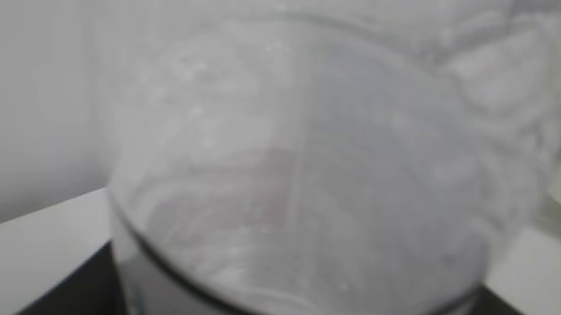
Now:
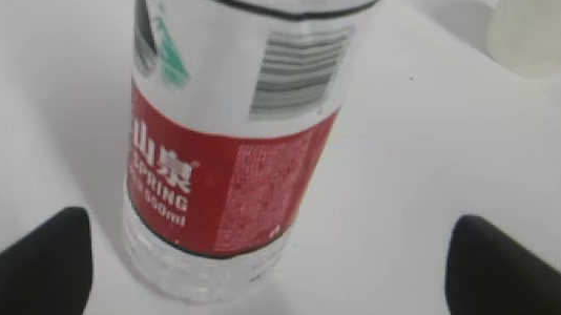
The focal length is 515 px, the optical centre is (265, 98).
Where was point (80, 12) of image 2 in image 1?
[65, 239]
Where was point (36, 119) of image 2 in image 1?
out of view
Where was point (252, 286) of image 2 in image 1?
out of view
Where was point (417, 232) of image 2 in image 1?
out of view
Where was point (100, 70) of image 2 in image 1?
out of view
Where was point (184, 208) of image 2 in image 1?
out of view
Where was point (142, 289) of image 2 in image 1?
out of view
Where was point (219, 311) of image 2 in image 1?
out of view
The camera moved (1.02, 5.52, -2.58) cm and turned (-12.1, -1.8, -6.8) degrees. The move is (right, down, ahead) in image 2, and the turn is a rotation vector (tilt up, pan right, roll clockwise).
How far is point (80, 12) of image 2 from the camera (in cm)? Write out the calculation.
In image 1: (65, 239)
Lens distortion: small
Without the rotation = (65, 239) rotated by (12.1, 1.8, 6.8) degrees = (81, 104)
Shift in y = 104 - 12 = 92 px
Pixels from centre = 104 - 98 = 6 px
Depth = (focal length * move down - pixels from centre * move ahead) / shift = (515 * 5.52 - 6 * (-2.58)) / 92 = (2842.8 - (-15.48)) / 92 = 2858.28 / 92 = 31.1 cm
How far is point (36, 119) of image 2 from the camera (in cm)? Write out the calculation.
In image 1: out of view, so can't triangulate
Depth by eye ~ 24.1 cm
